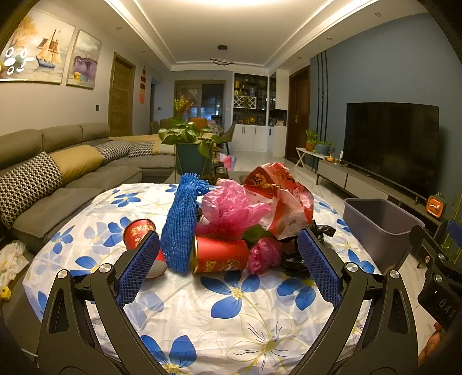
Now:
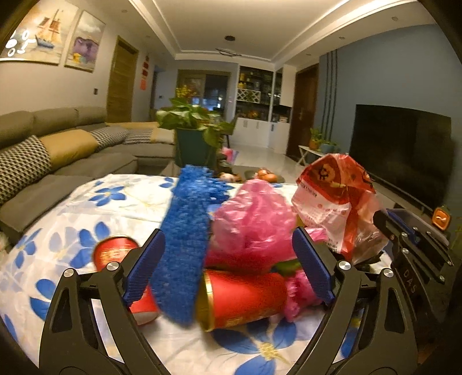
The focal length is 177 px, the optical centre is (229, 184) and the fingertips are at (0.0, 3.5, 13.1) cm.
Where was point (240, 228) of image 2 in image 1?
[216, 205]
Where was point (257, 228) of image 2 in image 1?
[227, 205]
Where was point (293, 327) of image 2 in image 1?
[257, 280]
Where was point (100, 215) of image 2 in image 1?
[123, 213]
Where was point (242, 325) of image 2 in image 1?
[219, 272]
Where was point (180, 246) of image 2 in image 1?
[180, 222]
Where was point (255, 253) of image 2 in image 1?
[225, 220]
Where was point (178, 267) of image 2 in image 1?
[179, 234]
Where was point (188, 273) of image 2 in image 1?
[185, 237]
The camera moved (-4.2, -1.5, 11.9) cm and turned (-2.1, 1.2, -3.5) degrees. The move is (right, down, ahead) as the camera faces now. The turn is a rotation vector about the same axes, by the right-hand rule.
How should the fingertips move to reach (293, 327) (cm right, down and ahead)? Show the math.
Same point in image 1: (257, 280)
Lens distortion: too large to triangulate
Depth by eye ≈ 13.9 cm
Right of the camera ≈ 7.2 cm
Down from the camera ≈ 16.2 cm
From the fingertips = (right, down, depth) − fingertips = (7.2, 16.2, 13.9) − (0.0, 3.5, 13.1) = (7.2, 12.7, 0.8) cm
Would closing now pinch that exact spot? no
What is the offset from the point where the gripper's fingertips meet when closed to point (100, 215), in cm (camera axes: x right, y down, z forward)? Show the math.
Same point in image 1: (123, 213)
Lens distortion: too large to triangulate
Depth by eye ≈ 24.9 cm
Right of the camera ≈ -23.0 cm
Down from the camera ≈ 5.6 cm
From the fingertips = (right, down, depth) − fingertips = (-23.0, 5.6, 24.9) − (0.0, 3.5, 13.1) = (-23.0, 2.1, 11.8) cm
Would closing now pinch that exact spot? no
